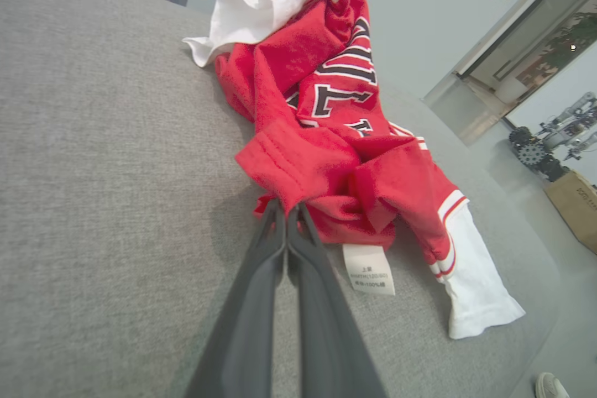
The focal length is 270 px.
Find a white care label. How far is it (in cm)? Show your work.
Pixel: (368, 269)
Edges: (363, 245), (373, 293)
Size in the image = √((373 - 363)² + (293 - 245)²) = 49 px
True size ≈ 2.9 cm
Distance from the camera = focal length · true size / size in the image = 270 · 2.9 / 49 = 16.0 cm
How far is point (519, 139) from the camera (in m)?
2.41
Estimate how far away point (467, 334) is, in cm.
19.2
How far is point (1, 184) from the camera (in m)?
0.10
